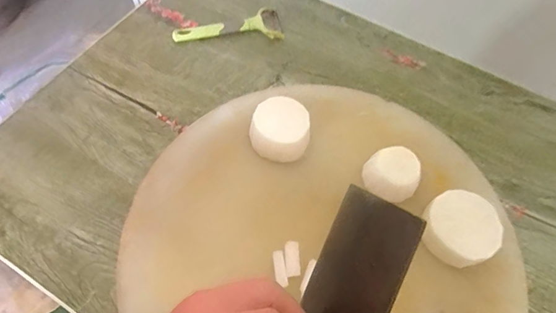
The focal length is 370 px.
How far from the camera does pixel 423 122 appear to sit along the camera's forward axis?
47.4cm

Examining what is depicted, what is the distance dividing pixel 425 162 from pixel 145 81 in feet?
1.239

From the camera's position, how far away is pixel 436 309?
360mm

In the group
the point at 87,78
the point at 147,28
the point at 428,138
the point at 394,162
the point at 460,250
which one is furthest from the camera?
the point at 147,28

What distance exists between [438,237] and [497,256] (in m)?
0.073

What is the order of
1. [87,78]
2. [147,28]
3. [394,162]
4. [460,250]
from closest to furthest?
[460,250], [394,162], [87,78], [147,28]

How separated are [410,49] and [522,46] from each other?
0.490ft

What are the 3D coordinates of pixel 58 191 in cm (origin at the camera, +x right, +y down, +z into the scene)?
(-25.5, 4.1, 43.3)

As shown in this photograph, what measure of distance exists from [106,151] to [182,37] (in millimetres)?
203

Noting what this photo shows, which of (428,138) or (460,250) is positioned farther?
(428,138)

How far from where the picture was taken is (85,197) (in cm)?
43.1

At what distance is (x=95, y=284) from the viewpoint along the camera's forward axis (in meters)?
0.392

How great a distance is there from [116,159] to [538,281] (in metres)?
0.502

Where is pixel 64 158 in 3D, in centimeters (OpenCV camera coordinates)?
(-25.9, 0.3, 45.4)

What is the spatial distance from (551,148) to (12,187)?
667 millimetres

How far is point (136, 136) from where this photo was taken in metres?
0.475

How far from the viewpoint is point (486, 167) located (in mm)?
467

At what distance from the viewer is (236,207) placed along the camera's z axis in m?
0.409

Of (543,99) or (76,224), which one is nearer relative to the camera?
(76,224)

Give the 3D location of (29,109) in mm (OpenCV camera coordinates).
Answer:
(-324, -62, 486)

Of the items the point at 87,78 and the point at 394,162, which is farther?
the point at 87,78

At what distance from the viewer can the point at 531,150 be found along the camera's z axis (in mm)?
481

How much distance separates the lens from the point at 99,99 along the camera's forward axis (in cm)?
50.0
